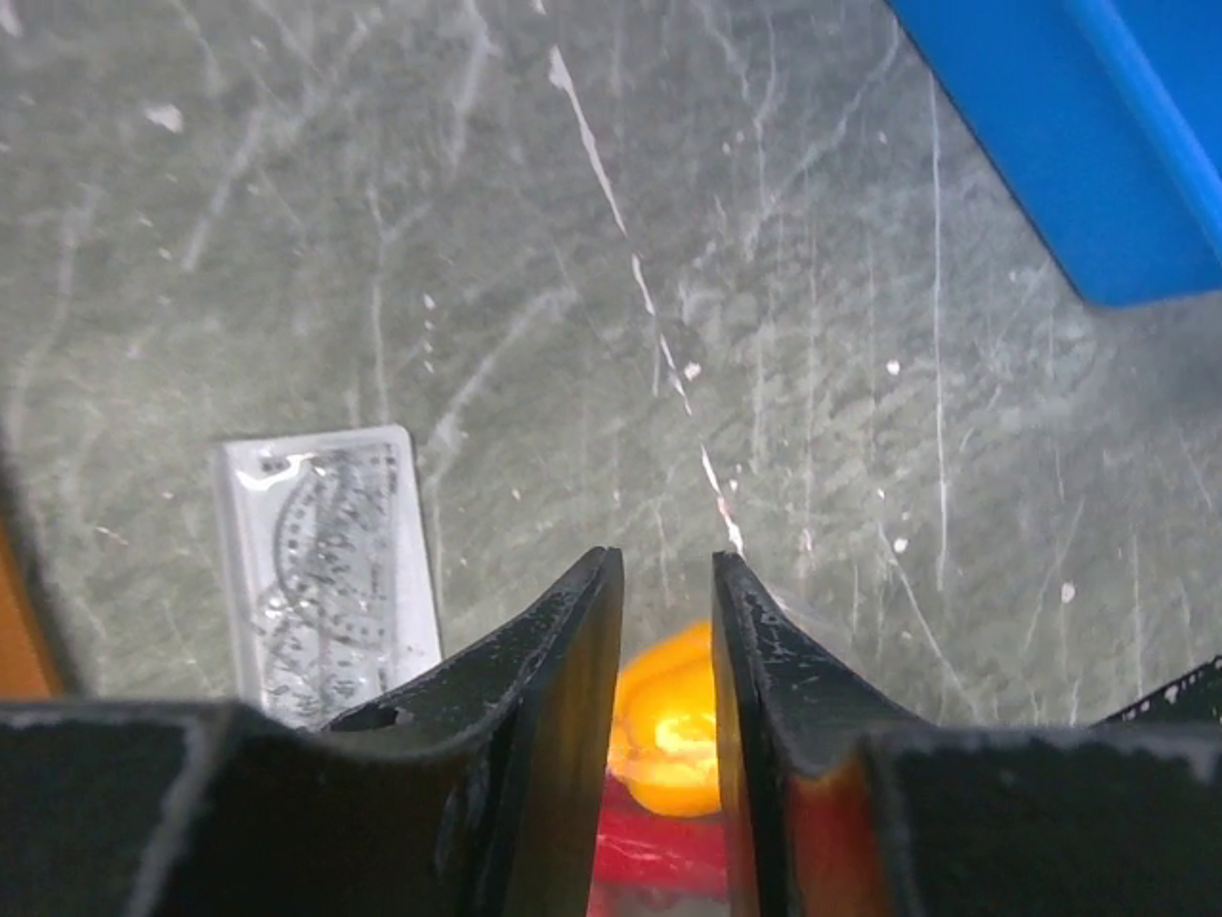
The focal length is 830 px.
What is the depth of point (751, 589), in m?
0.125
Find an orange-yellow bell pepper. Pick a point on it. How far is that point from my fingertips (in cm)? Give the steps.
Where the fingertips would meet: at (664, 561), depth ≈ 14.9 cm
Orange-yellow bell pepper: at (663, 707), depth ≈ 31.6 cm
Ahead = object depth − fingertip depth = 31.6 − 14.9 = 16.7 cm
Right of the fingertips ≈ -0.7 cm
Down from the fingertips ≈ 7.6 cm
Total distance = √(ahead² + right² + down²) = √(16.7² + (-0.7)² + 7.6²) = 18.4 cm
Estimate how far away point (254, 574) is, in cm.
34.8
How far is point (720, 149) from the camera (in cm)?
43.2
